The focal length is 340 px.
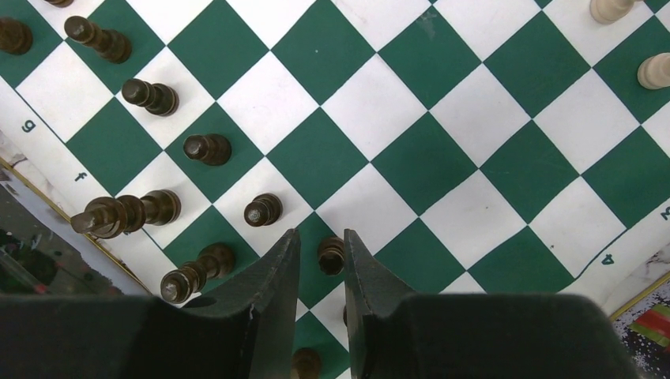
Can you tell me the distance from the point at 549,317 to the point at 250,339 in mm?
51

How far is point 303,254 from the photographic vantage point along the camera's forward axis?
0.175 m

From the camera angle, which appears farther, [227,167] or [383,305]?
[227,167]

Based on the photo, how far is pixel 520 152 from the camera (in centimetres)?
16.8

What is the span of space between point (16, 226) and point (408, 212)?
0.182 meters

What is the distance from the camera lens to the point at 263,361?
0.247 feet

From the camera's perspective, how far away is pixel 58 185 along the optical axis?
17.7 cm

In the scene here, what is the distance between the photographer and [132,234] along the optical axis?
17.8 cm

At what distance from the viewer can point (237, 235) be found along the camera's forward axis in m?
0.176

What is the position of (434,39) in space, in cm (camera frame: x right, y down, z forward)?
(4.7, -7.5, 16.5)

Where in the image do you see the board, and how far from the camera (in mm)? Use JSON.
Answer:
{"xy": [442, 150], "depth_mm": 169}

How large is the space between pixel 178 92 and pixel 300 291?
0.119 meters

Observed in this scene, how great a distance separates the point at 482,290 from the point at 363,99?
0.373 feet

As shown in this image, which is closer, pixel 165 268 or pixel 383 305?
pixel 383 305

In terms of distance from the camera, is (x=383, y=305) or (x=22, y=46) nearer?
(x=383, y=305)

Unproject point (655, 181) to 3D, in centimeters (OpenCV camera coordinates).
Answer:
(15.7, -0.6, 16.7)

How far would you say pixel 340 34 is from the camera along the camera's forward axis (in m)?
0.166

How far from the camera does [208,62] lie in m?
0.170
